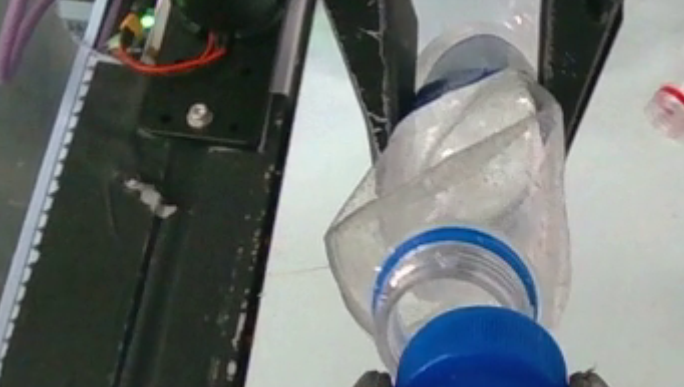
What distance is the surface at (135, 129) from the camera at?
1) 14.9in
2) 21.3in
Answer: 2
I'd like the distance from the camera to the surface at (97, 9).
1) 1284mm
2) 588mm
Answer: 2
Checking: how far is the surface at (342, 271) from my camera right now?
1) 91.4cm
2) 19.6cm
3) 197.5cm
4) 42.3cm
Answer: 2
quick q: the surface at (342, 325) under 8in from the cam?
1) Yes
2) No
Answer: 2
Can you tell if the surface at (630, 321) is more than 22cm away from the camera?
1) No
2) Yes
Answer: 2
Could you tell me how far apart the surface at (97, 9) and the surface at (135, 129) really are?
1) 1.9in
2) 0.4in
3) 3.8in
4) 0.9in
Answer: 3
